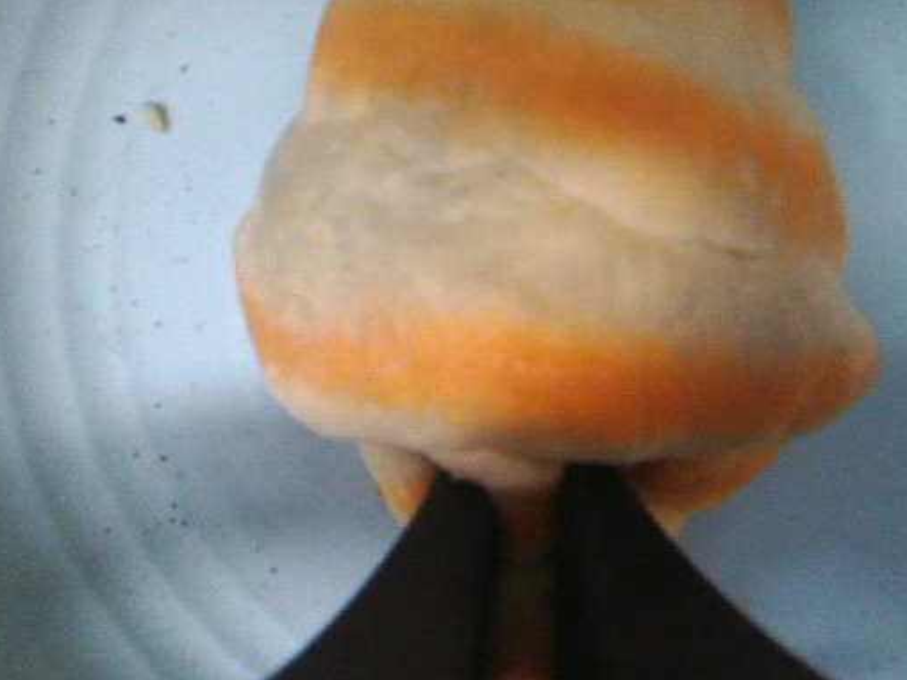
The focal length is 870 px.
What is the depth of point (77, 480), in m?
0.12
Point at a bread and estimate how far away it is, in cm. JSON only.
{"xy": [543, 241], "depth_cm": 8.8}
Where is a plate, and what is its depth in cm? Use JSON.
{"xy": [158, 536], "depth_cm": 12.6}
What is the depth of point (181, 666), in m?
0.12
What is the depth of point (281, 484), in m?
0.13
